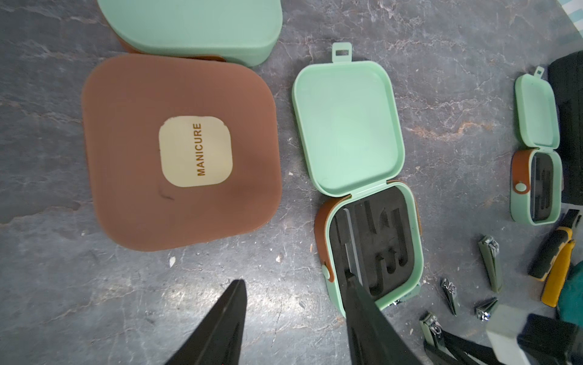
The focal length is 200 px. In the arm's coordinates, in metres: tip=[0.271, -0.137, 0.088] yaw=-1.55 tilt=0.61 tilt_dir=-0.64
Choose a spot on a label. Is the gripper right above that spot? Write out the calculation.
Label: at (193, 138)
Where the gripper would land: (256, 243)
Gap right in the image ≈ -0.045 m
Gap up in the image ≈ 0.072 m
Image right, in the arm's axes = (cos(yaw), sin(yaw)) = (cos(-1.55), sin(-1.55)) = (0.021, -1.000)
Image up, in the arm's axes = (-sin(yaw), cos(yaw)) = (1.000, 0.021)
Move = gap right × image right + gap up × image up = -0.045 × (0.021, -1.000) + 0.072 × (1.000, 0.021) = (0.071, 0.047) m
New position = tip + move = (0.271, -0.137) + (0.071, 0.047) = (0.342, -0.090) m
Distance to move = √(0.071² + 0.047²) = 0.085 m
Lined up (within 0.02 m)? 0.085 ≥ 0.02, so no
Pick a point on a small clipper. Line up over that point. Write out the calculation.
Small clipper: at (489, 246)
Where the gripper would land: (256, 243)
Gap right in the image ≈ 0.311 m
Gap up in the image ≈ -0.036 m
Image right, in the arm's axes = (cos(yaw), sin(yaw)) = (cos(-1.55), sin(-1.55)) = (0.021, -1.000)
Image up, in the arm's axes = (-sin(yaw), cos(yaw)) = (1.000, 0.021)
Move = gap right × image right + gap up × image up = 0.311 × (0.021, -1.000) + (-0.036) × (1.000, 0.021) = (-0.029, -0.312) m
New position = tip + move = (0.271, -0.137) + (-0.029, -0.312) = (0.242, -0.449) m
Distance to move = √((-0.029)² + (-0.312)²) = 0.313 m
Lined up to begin with (within 0.02 m)? 0.313 ≥ 0.02, so no
